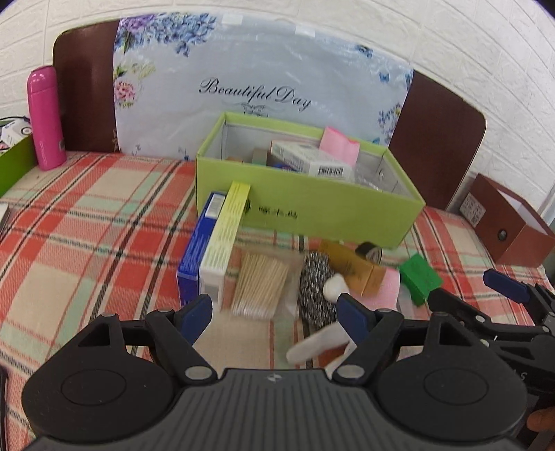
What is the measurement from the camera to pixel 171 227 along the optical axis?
29.3 cm

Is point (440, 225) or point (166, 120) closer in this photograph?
point (166, 120)

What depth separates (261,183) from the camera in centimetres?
27.4

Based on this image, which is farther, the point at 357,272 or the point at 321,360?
the point at 357,272

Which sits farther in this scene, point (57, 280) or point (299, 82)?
point (299, 82)

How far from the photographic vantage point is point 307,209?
29.9cm

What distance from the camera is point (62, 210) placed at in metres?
0.268

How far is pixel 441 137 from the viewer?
0.388 meters

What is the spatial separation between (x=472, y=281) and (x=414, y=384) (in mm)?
418

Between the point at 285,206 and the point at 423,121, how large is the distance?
31.3cm

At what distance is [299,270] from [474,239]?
41.9cm

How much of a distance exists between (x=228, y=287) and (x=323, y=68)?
13.17 inches

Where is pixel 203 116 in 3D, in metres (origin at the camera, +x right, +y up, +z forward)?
(-0.115, 0.191, 0.377)

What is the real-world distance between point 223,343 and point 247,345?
0.85 inches

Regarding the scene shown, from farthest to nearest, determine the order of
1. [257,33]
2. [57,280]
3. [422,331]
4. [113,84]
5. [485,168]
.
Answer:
[485,168] > [113,84] > [257,33] > [57,280] > [422,331]

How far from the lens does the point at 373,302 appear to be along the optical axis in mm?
233

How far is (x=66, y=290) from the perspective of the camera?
0.198 meters

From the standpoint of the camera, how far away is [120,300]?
0.213 meters

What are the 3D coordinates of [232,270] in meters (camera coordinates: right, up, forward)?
(-0.044, -0.038, 0.266)

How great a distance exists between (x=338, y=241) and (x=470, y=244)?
313 mm

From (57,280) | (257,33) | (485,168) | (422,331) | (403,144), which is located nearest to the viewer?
(422,331)

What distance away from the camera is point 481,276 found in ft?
1.135

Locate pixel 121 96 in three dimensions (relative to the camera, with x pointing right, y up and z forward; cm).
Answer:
(-25.8, 23.3, 33.3)
